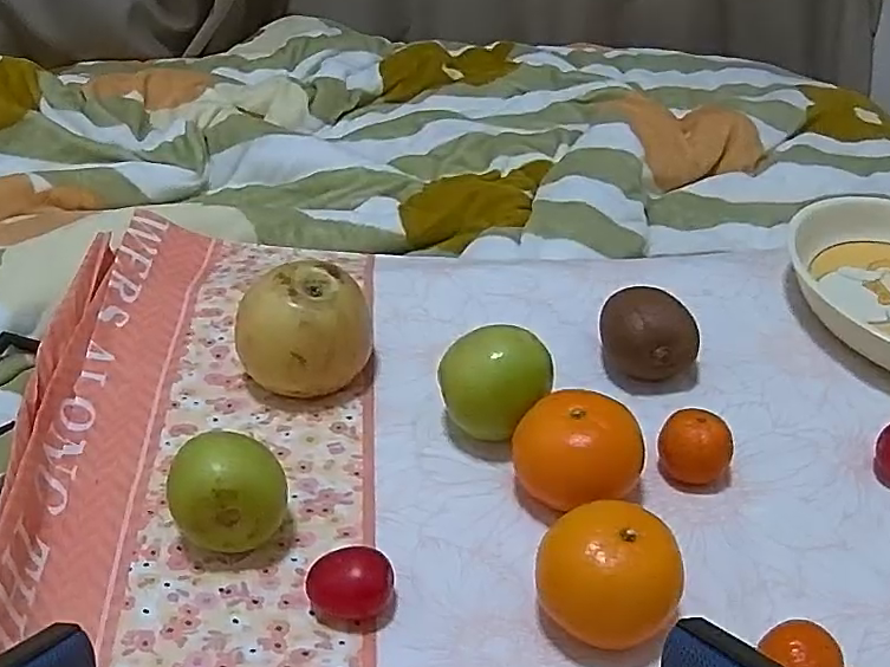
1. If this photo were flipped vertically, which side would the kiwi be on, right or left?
right
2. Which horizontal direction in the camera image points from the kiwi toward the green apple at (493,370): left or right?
left
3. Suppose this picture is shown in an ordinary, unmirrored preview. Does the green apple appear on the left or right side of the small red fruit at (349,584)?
right
